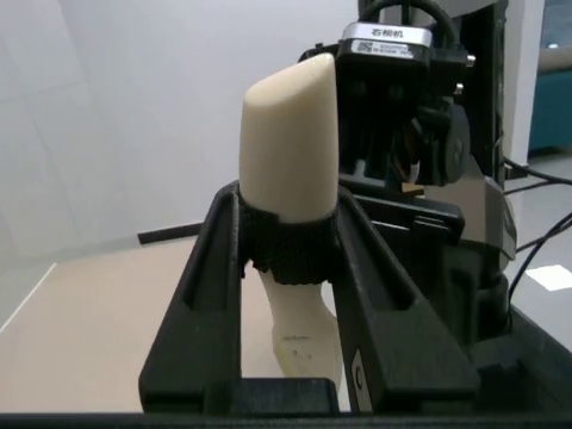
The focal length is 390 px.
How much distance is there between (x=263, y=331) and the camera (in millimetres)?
612

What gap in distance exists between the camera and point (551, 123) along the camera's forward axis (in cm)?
261.5

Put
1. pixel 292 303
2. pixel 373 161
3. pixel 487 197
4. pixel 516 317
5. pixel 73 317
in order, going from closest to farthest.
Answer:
pixel 292 303
pixel 373 161
pixel 487 197
pixel 516 317
pixel 73 317

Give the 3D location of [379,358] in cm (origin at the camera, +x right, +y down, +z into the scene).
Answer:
(1.6, 2.6, 7.0)

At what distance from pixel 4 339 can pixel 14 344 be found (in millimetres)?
53

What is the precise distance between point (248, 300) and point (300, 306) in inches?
23.15

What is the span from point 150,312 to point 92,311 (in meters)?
0.15

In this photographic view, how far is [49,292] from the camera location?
887 millimetres

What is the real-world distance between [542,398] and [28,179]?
113.4 cm

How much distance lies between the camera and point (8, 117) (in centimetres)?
94.1

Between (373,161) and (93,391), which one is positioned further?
(93,391)

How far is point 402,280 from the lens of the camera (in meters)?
0.09

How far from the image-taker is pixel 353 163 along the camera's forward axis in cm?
22.2

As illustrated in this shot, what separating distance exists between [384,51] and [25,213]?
1023 mm

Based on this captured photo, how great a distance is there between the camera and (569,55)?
251.9cm

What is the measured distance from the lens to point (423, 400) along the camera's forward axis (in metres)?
0.07

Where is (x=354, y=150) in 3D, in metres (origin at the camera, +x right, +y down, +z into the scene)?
(0.038, -0.036, 0.223)

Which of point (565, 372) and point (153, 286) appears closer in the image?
point (565, 372)

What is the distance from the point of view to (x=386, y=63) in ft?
0.64

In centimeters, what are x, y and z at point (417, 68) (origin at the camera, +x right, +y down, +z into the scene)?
(6.4, -7.1, 19.5)

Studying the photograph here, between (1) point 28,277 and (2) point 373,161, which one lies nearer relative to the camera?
(2) point 373,161

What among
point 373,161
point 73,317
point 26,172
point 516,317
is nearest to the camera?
point 373,161
